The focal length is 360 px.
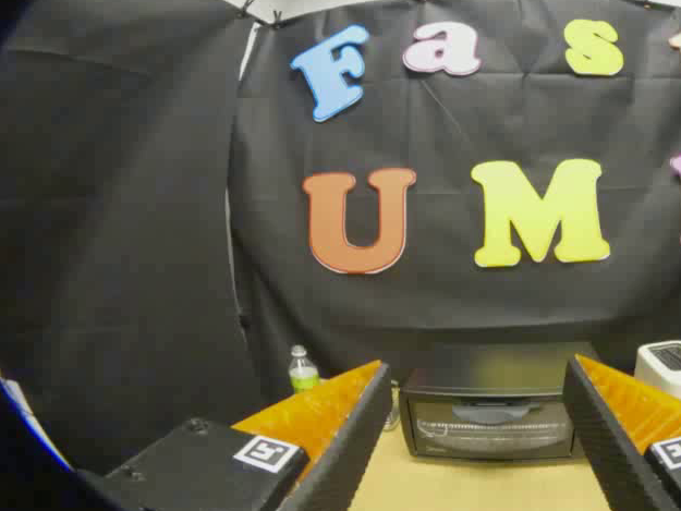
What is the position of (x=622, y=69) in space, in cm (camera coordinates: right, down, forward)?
(76.6, -65.0, 66.1)

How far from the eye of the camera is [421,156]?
0.88 meters

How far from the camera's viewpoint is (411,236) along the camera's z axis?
2.855ft

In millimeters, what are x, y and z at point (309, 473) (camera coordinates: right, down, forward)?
(-15, 64, 78)

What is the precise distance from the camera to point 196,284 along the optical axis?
2.937 ft

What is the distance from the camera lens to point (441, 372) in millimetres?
543

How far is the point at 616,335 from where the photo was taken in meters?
0.67

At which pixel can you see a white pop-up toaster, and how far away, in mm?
(679, 370), 363 mm

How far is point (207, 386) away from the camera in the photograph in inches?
34.35

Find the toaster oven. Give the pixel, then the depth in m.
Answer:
(491, 405), 0.439 m

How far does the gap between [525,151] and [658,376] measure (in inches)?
27.35

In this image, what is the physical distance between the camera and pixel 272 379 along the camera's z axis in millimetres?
1039

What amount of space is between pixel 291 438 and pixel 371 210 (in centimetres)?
84.4

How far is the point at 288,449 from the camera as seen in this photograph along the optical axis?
8.1 cm

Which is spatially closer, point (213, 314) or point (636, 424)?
point (636, 424)

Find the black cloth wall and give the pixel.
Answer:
(98, 264)

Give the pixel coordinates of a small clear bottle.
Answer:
(302, 368)

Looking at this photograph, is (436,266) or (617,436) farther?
(436,266)

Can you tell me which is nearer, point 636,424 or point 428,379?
point 636,424

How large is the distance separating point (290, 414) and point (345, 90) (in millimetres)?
1053

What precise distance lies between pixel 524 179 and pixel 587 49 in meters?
0.56
